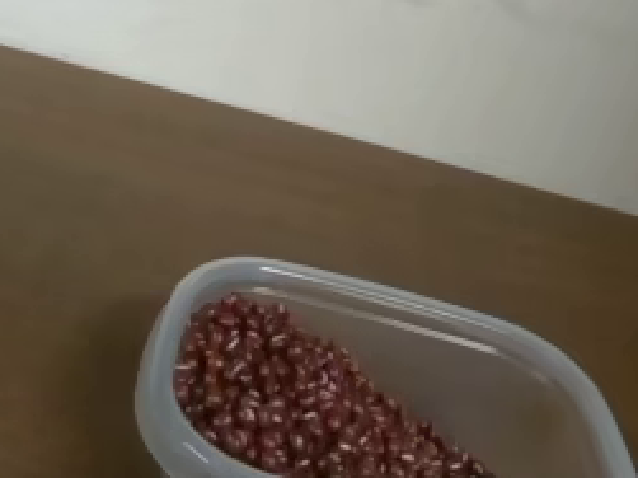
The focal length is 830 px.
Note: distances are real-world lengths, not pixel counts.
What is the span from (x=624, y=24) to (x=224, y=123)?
0.291 meters

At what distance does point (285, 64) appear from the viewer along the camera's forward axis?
60.8cm

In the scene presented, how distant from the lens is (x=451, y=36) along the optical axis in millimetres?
599

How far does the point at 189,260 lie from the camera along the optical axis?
43.9cm

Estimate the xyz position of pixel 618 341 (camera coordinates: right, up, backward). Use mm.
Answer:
(173, -59, -500)

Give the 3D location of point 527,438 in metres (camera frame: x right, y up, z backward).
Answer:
(0.078, -0.075, -0.325)

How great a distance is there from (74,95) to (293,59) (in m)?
0.162

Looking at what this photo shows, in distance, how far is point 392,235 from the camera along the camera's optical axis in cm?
52.7

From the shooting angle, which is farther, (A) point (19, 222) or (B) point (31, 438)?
(A) point (19, 222)

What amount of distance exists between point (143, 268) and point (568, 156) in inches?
14.44

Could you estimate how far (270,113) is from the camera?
0.629 metres

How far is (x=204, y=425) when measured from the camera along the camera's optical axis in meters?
0.248

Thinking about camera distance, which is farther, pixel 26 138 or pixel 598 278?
pixel 598 278

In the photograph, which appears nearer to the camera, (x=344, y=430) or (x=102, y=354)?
(x=344, y=430)

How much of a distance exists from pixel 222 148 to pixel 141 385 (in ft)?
1.080

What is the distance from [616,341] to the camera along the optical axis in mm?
499

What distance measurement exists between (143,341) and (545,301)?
25.8 centimetres

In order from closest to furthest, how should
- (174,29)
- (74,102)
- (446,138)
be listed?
(74,102)
(174,29)
(446,138)

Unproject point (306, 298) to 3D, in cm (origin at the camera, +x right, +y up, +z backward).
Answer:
(-0.6, -2.2, -31.8)

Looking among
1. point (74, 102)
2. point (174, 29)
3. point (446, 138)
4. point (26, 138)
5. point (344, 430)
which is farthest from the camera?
point (446, 138)

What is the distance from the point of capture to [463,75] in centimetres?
61.3

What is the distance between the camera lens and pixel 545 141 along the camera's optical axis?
639mm

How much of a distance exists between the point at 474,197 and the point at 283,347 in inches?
13.64
